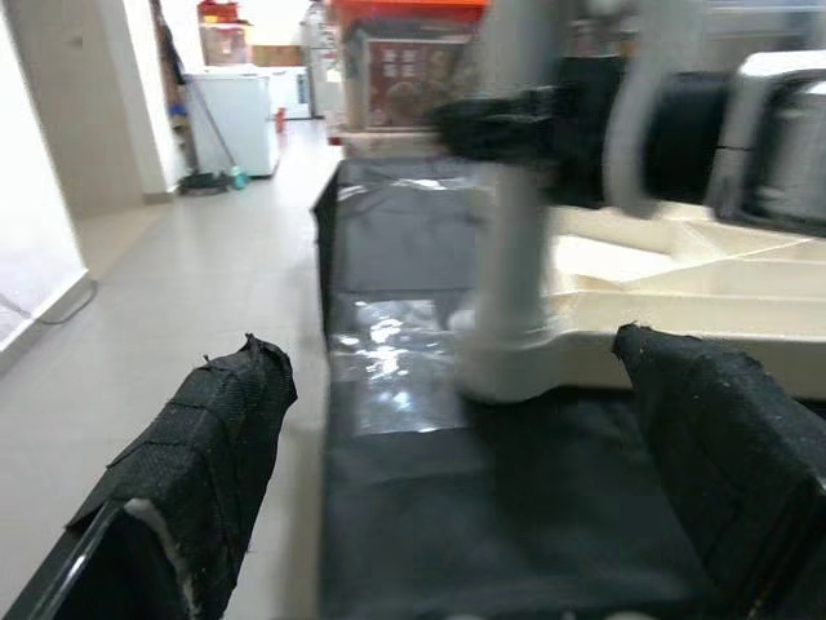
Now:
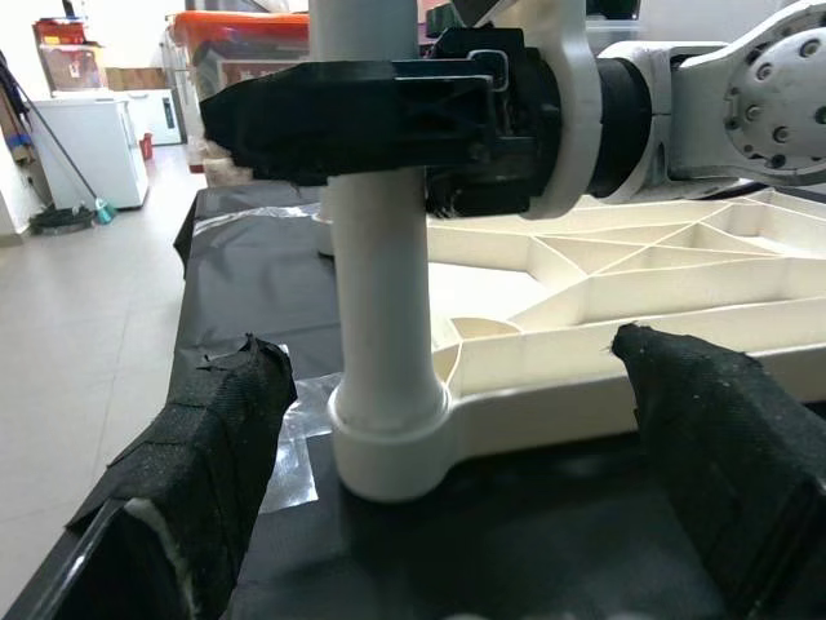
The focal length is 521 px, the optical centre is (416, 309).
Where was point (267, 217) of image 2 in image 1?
[408, 188]
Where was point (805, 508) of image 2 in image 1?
on the gripper
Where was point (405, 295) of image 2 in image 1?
moved
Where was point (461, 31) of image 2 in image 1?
moved
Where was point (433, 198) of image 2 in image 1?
moved
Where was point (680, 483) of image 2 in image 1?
on the gripper
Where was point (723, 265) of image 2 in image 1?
out of view
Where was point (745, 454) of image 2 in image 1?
on the gripper
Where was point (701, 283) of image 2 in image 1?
out of view
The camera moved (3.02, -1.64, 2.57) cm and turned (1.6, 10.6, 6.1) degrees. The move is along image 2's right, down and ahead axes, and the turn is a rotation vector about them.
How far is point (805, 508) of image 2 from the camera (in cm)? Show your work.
Match in image 1: it moves with the camera, so can't triangulate
Depth by eye ≈ 6.1 cm
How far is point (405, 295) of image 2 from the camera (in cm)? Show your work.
Match in image 1: it moved, so can't triangulate
Depth by eye ≈ 19.4 cm
